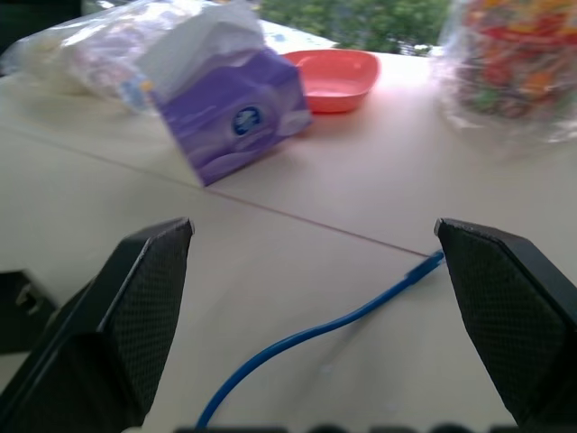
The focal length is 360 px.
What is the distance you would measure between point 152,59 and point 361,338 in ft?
0.844

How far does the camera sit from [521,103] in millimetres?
303

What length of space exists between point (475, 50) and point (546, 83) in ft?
0.213

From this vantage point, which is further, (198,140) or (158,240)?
(198,140)

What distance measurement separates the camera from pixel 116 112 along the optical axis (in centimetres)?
43.3

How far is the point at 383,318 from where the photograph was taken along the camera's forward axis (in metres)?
0.186

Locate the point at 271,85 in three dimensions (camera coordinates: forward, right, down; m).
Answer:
(0.296, -0.010, -0.109)

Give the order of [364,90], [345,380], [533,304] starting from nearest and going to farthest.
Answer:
[533,304] → [345,380] → [364,90]

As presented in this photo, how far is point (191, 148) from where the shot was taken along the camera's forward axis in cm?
28.7

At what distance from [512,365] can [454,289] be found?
0.092ft

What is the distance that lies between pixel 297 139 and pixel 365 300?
0.619 ft

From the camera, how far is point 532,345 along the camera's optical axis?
0.063 meters

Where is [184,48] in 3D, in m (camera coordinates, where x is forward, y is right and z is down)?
(0.283, -0.080, -0.134)

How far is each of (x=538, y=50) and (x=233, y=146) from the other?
0.262 metres

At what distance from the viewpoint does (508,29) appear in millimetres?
293

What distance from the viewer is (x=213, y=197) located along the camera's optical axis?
28.3 cm

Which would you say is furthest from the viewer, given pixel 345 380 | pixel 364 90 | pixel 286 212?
pixel 364 90

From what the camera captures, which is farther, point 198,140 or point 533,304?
point 198,140

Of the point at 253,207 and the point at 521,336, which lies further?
the point at 253,207

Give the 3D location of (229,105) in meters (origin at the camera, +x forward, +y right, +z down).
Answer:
(0.287, -0.044, -0.090)

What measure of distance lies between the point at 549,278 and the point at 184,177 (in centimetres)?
28.7

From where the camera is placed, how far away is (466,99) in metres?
0.326

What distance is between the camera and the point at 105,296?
0.200ft
